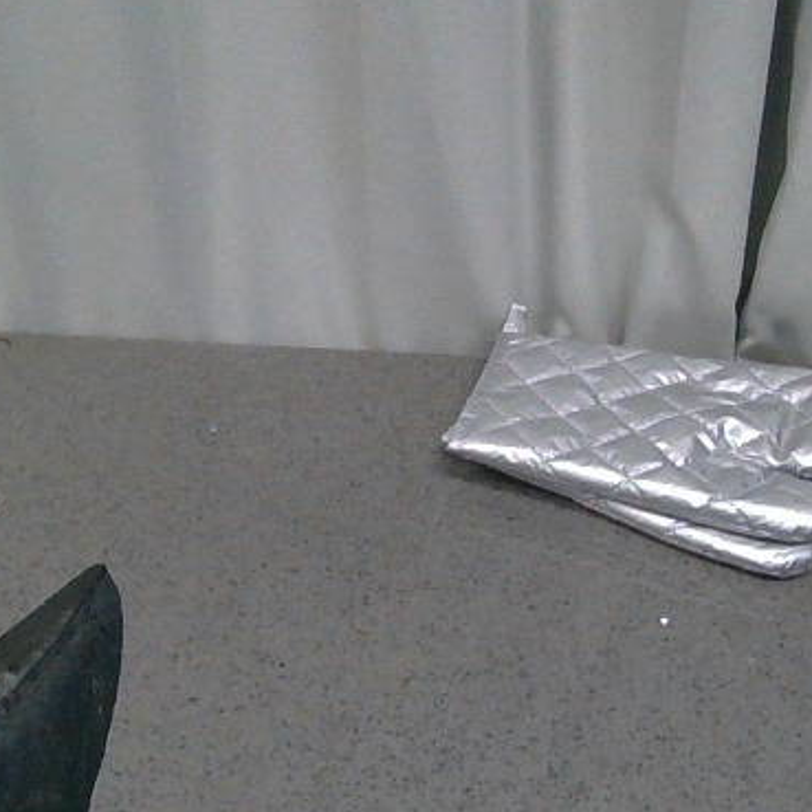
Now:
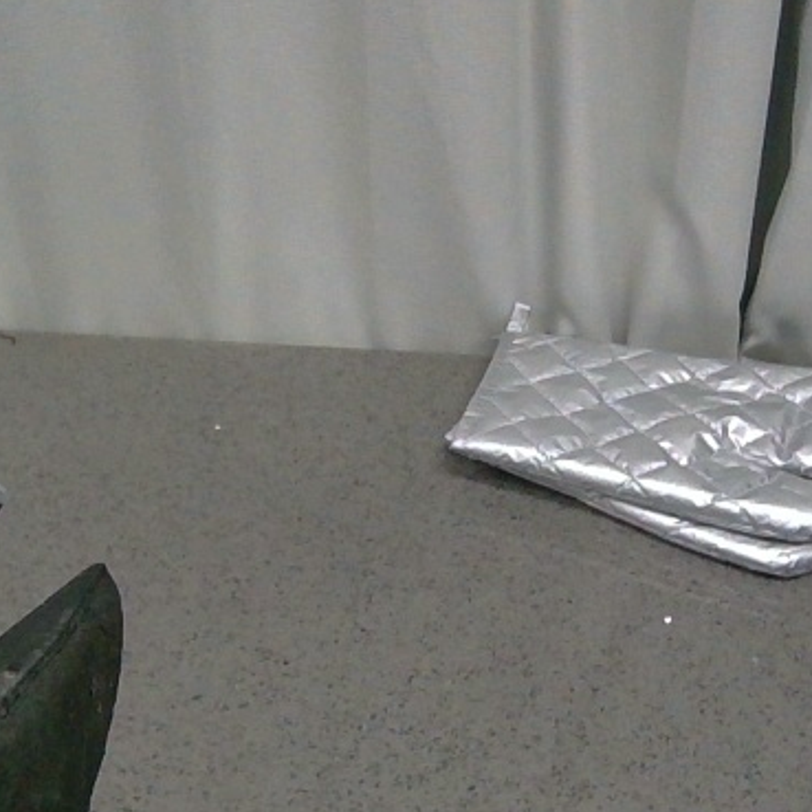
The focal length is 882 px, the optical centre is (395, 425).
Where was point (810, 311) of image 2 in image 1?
[806, 311]
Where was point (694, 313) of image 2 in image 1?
[690, 314]
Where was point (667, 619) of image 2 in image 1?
[664, 620]
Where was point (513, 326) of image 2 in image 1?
[509, 327]
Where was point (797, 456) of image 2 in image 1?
[793, 457]
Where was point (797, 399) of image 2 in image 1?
[793, 399]
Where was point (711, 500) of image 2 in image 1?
[708, 501]
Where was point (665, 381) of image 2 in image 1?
[661, 382]
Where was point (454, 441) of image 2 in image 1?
[450, 442]
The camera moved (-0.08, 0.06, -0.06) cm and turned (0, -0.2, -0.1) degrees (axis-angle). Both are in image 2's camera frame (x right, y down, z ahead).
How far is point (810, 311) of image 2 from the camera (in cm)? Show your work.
Same point in image 1: (806, 311)
Lens distortion: small
Without the rotation = (806, 311) rotated by (0, 0.2, 0.1) degrees = (810, 312)
Shift in y = 312 - 311 = 1 px, too small to triangulate
Depth by eye ≈ 61.8 cm
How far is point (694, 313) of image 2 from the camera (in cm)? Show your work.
Same point in image 1: (690, 314)
Lens distortion: small
Without the rotation = (690, 314) rotated by (0, 0.2, 0.1) degrees = (694, 314)
Shift in y = 314 - 313 = 1 px, too small to triangulate
Depth by eye ≈ 62.6 cm
